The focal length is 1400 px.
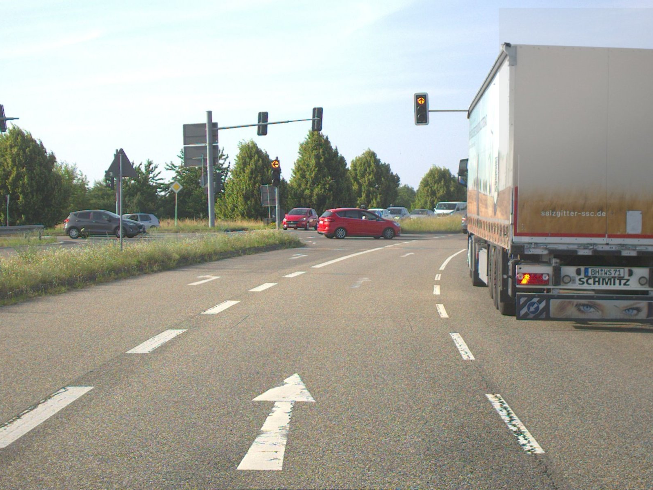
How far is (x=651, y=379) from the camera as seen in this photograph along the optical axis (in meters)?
13.4

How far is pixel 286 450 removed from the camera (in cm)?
912

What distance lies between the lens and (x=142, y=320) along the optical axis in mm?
19621

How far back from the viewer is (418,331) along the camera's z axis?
18291mm

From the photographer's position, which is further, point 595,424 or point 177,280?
point 177,280

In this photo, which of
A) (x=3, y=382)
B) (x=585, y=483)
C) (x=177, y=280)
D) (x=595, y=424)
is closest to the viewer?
(x=585, y=483)

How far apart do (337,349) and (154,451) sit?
6.73 metres

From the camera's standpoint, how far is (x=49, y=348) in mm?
15570

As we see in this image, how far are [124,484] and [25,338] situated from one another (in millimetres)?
8964

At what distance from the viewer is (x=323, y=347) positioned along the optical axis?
16010mm

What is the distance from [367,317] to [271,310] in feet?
6.34

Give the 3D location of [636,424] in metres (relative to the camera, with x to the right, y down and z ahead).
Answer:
(2.33, 1.35, 10.58)

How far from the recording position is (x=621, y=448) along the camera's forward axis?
9449 mm

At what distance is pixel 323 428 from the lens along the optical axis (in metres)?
9.98

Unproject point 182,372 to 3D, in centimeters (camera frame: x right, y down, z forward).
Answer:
(-138, 121, 1339)

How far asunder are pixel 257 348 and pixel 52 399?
4.80 meters

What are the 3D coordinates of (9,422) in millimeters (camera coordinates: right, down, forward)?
(-2311, 1284, 10174)

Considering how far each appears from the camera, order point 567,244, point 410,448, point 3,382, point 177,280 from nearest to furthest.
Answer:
point 410,448, point 3,382, point 567,244, point 177,280

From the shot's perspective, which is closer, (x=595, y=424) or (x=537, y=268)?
(x=595, y=424)

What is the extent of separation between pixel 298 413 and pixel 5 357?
4.78 m

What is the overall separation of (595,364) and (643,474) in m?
6.43

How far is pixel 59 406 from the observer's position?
10.9m

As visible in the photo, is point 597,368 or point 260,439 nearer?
point 260,439
